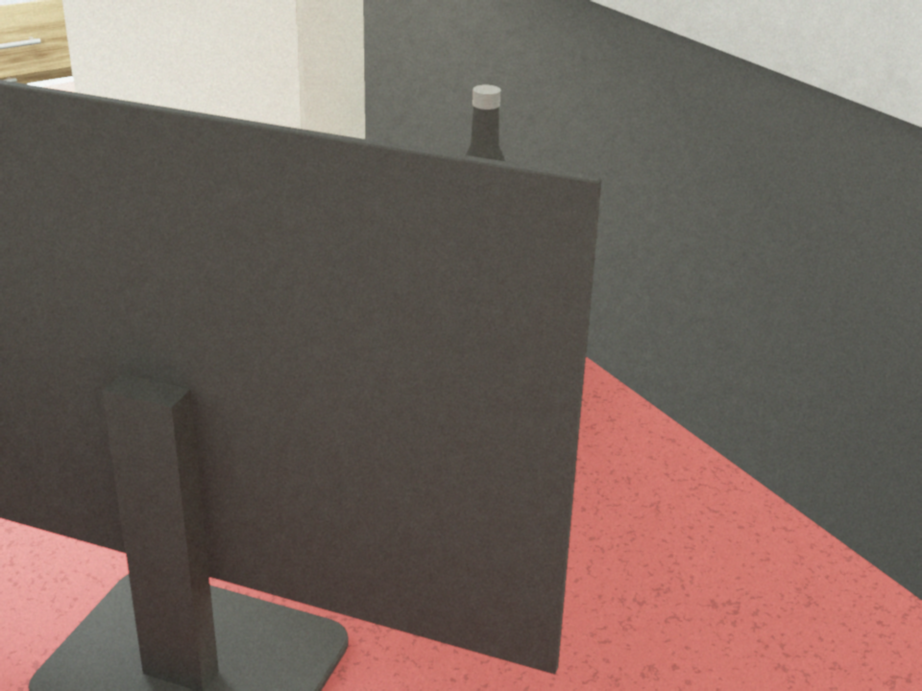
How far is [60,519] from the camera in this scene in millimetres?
994

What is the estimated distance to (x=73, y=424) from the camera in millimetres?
936

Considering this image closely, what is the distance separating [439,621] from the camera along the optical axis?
0.90 m

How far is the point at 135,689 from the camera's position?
3.259 feet

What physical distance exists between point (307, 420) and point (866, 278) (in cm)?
280.7

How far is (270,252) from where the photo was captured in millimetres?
797

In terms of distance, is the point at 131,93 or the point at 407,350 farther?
the point at 131,93

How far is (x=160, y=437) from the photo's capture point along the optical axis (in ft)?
2.86

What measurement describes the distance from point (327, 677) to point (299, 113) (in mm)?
465

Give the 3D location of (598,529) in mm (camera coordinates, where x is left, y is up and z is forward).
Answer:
(-131, -175, 1197)

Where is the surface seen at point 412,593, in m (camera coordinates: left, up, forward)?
(0.035, -0.177, 0.896)

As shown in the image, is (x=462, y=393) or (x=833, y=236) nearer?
(x=462, y=393)

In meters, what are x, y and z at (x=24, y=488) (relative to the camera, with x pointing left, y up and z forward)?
(0.345, -0.113, 0.991)

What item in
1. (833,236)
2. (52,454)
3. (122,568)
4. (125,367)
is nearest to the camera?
(125,367)

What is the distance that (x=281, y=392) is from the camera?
2.785 feet

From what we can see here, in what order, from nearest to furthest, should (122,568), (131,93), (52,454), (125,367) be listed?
(125,367) < (52,454) < (131,93) < (122,568)

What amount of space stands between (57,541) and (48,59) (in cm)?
182.8

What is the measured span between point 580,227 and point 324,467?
10.70 inches

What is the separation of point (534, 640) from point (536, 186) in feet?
1.12

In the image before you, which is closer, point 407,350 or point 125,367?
point 407,350

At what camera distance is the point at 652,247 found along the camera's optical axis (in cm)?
351.7

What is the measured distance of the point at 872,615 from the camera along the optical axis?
1.10 m

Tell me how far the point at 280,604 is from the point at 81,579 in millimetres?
183
